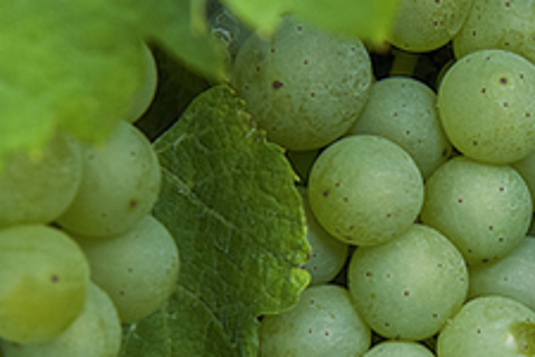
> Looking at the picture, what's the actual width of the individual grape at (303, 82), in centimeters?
Best guess: 1.3 cm.
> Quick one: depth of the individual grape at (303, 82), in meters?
I'd say 0.208 m.
